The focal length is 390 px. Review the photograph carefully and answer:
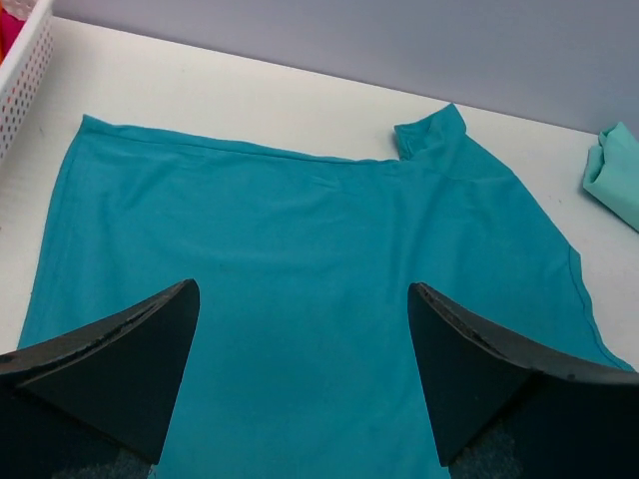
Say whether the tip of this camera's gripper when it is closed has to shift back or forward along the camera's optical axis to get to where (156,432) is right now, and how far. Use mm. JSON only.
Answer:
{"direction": "back", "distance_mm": 39}

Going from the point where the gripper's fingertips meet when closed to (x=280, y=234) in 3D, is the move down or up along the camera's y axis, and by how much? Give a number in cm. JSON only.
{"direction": "up", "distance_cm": 2.7}

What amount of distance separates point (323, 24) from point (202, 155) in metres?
0.243

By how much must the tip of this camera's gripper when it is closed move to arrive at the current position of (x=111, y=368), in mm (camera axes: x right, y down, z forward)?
(-41, 11, -63)

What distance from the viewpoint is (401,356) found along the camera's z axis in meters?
0.359

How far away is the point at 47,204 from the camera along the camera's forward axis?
0.347 meters

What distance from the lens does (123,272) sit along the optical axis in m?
0.333

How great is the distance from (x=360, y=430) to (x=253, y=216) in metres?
0.222

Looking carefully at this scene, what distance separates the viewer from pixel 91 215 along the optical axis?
0.353 meters

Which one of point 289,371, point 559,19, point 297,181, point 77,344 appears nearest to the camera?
point 77,344

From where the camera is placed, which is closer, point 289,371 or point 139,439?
point 139,439

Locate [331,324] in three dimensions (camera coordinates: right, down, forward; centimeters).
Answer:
(1.3, 7.4, 35.9)

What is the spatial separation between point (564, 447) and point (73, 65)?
1.789 feet

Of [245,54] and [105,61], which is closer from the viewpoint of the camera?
[105,61]

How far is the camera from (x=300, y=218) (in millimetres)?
414

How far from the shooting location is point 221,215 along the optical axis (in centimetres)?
38.9

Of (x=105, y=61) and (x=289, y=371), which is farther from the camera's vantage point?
(x=105, y=61)

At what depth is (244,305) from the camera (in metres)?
0.347

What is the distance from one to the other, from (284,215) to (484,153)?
32.1cm

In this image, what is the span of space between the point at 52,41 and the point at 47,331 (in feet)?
1.085

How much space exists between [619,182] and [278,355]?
549mm

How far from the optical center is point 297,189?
43.3 centimetres

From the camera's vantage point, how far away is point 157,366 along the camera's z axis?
0.111 metres

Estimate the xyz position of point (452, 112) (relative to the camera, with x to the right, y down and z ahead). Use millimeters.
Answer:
(195, -190, 563)

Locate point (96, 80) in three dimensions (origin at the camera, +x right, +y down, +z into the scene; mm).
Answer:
(-249, -184, 437)

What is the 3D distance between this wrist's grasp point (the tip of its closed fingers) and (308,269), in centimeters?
23.3

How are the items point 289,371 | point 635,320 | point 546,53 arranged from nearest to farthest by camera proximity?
point 289,371
point 635,320
point 546,53
